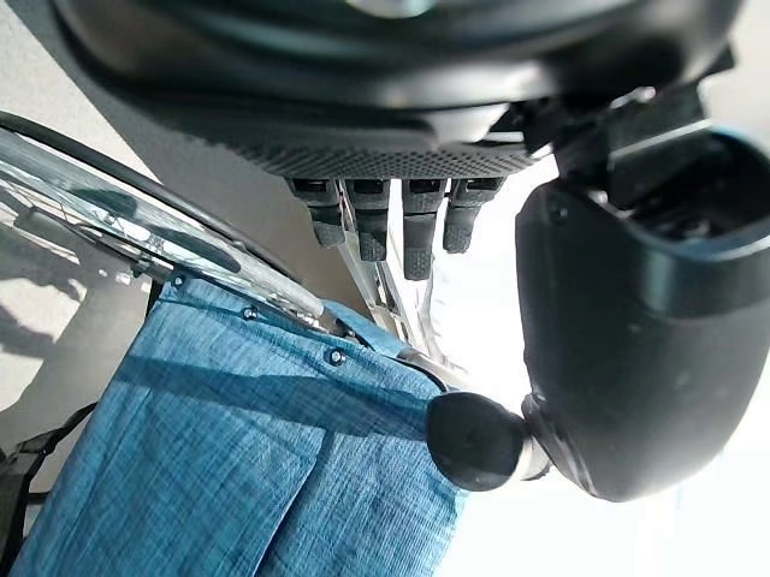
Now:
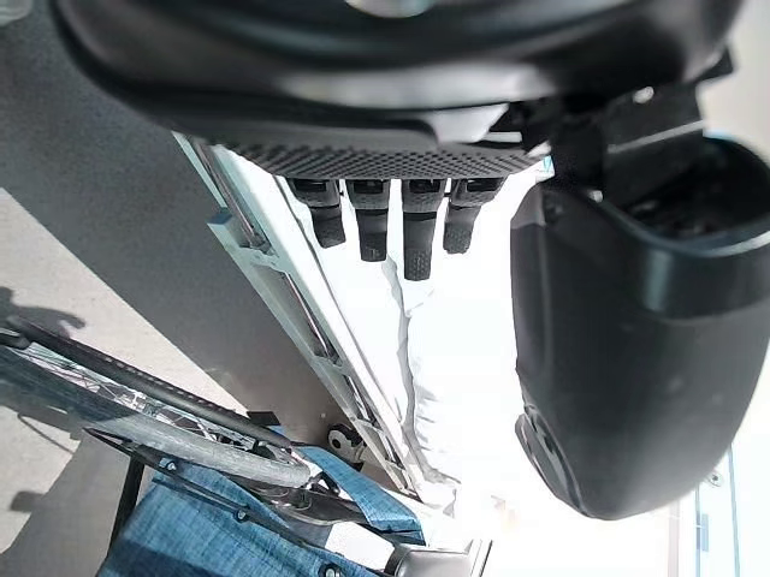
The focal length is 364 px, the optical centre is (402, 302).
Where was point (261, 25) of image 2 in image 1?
on the gripper
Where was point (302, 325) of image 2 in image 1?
hidden
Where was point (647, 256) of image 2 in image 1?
on the gripper
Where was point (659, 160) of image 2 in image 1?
on the gripper
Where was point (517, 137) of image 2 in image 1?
on the gripper
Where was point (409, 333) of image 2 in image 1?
hidden
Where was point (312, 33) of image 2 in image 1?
on the gripper
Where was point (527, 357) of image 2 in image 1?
on the gripper
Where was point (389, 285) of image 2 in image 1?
hidden
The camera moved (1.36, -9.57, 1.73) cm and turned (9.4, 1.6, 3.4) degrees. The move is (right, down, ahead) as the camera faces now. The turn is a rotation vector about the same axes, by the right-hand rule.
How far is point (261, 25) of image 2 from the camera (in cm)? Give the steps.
Match in image 1: it moves with the camera, so can't triangulate
Depth by eye ≈ 4.4 cm
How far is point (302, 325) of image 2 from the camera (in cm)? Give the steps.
Match in image 1: hidden, so can't triangulate
Depth by eye ≈ 47.9 cm
